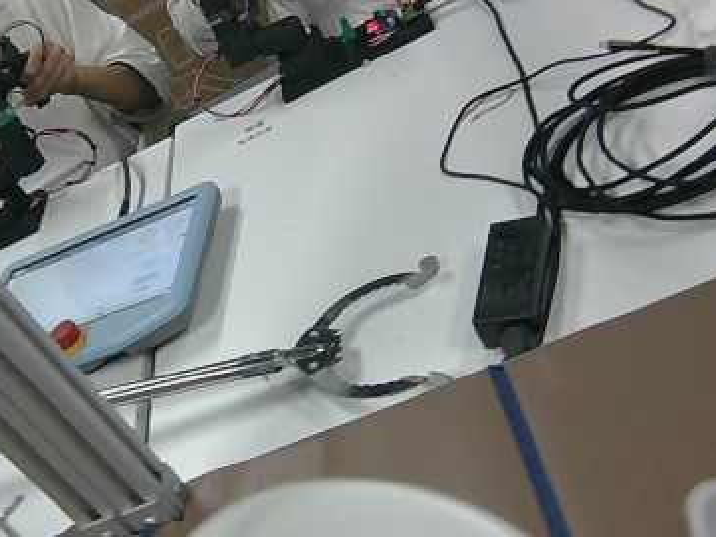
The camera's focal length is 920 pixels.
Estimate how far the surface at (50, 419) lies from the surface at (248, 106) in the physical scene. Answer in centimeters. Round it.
71 cm
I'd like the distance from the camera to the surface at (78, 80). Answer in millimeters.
1353 mm
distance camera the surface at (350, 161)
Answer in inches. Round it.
38 in
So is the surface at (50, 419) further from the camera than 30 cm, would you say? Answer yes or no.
Yes
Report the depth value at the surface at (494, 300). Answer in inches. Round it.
27 in
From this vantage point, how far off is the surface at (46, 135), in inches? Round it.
49 in
